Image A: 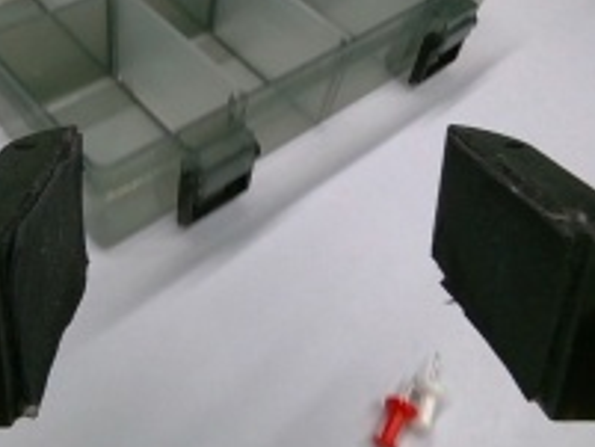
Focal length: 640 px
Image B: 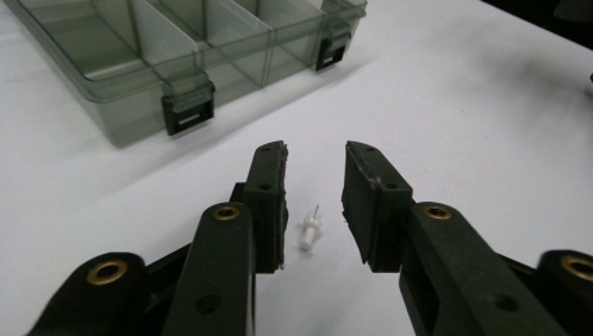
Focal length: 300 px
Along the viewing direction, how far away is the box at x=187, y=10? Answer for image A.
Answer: 23.7 centimeters.
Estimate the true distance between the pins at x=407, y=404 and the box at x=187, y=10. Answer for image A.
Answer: That's roughly 15.8 centimeters.
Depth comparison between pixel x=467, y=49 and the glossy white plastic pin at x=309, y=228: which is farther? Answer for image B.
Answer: Pixel x=467, y=49 is the farther one.
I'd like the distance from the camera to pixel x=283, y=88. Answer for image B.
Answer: I'd say 20.7 centimeters.
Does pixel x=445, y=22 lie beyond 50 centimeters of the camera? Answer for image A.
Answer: no
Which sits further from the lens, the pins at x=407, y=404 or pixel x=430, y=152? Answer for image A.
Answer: Pixel x=430, y=152 sits farther back.
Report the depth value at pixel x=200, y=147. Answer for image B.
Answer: I'd estimate 16.2 centimeters.
